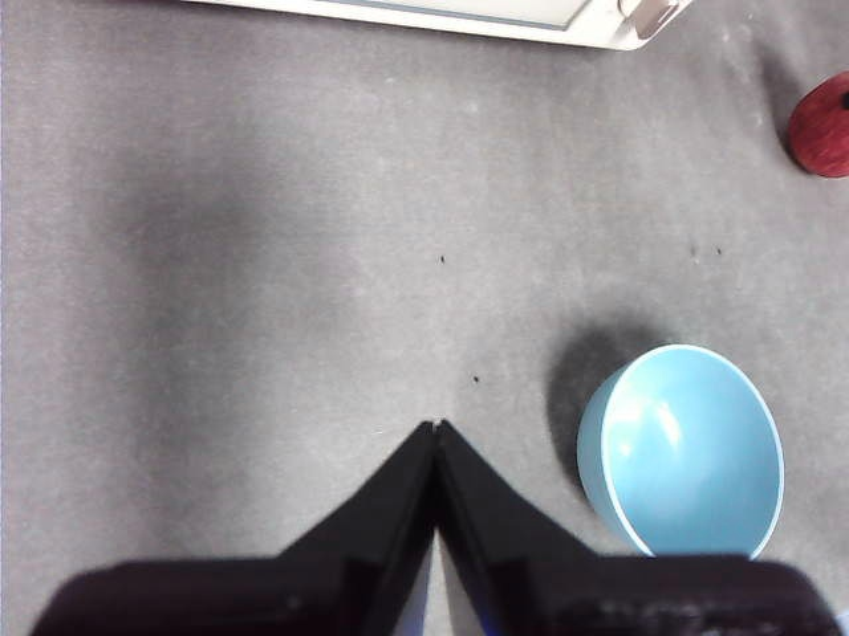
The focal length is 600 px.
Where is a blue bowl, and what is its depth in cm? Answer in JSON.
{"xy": [682, 463], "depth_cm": 37.0}
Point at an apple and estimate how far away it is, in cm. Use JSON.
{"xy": [817, 131], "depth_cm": 45.3}
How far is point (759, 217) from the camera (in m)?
0.453
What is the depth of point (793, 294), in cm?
44.8
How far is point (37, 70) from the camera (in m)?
0.297
